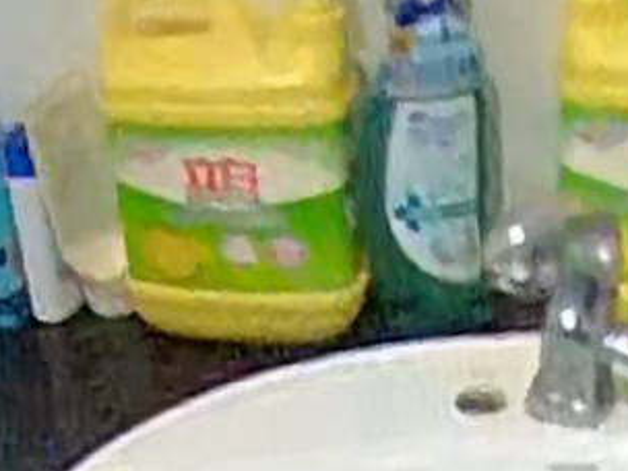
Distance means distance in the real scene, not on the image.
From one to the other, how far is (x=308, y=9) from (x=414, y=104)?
0.266ft

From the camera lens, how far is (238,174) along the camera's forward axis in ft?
2.93

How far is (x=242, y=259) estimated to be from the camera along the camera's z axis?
0.92 m

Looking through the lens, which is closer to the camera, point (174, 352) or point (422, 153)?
point (422, 153)

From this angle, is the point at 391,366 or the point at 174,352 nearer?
the point at 391,366

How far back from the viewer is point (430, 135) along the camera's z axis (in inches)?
33.94

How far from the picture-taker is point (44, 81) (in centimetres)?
100.3

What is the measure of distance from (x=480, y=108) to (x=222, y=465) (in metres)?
0.23

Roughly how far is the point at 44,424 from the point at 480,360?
30.7 cm

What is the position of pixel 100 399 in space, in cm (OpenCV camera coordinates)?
(-13.7, 10.5, 101.9)

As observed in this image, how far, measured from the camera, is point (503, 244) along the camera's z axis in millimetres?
726

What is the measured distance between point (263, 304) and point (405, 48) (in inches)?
7.26

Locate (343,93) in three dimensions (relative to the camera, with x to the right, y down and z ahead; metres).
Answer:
(0.015, -0.073, 0.835)

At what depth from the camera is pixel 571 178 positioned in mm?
853

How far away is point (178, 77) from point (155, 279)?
0.471 ft

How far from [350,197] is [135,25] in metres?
0.16

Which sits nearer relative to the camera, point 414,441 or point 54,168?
point 414,441

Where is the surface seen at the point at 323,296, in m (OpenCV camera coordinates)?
(0.005, 0.035, 0.929)

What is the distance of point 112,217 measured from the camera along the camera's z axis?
0.95 metres

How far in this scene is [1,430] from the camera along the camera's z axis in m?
1.04

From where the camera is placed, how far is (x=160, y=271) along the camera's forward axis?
0.95 metres
